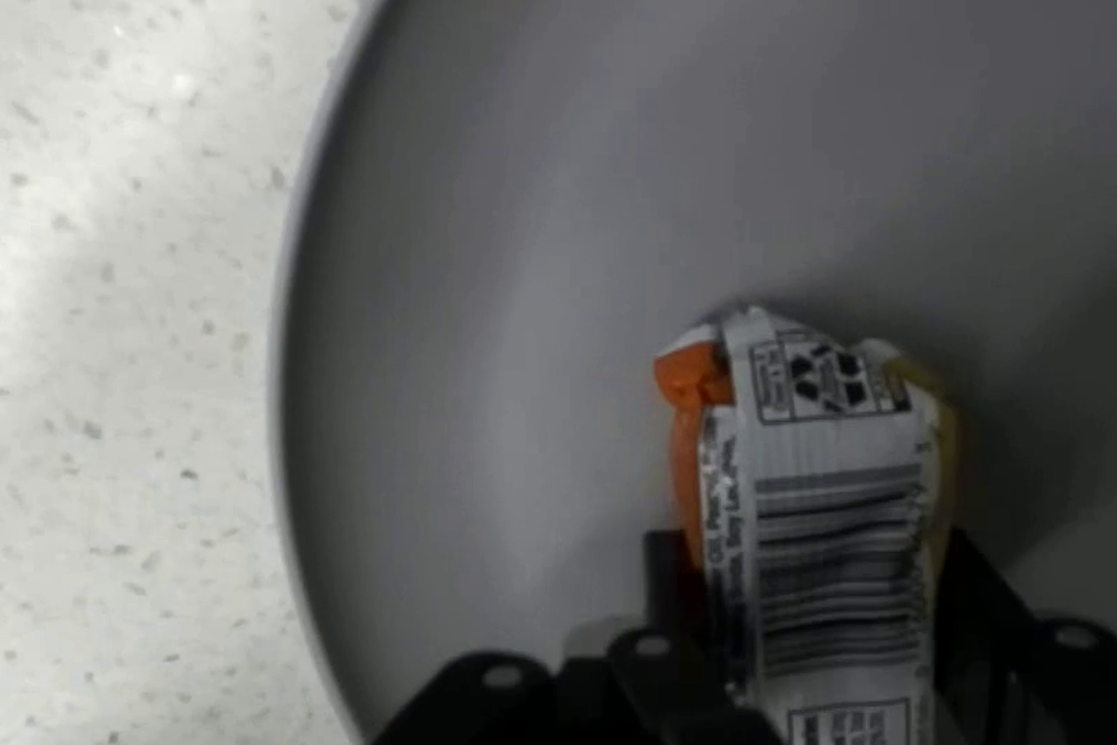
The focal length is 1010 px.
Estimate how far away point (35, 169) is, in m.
0.16
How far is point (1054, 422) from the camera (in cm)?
18.2
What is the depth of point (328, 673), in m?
0.17
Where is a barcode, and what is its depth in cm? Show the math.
Position in the image: (843, 519)
Opposite edges: (759, 574), (915, 565)
Size in pixels = sqrt((915 - 759)^2 + (574 - 565)^2) = 156 px
Real size ≈ 2.3 cm
Distance from the camera = focal length * real size / size in pixels = 1010 * 2.3 / 156 = 14.9 cm
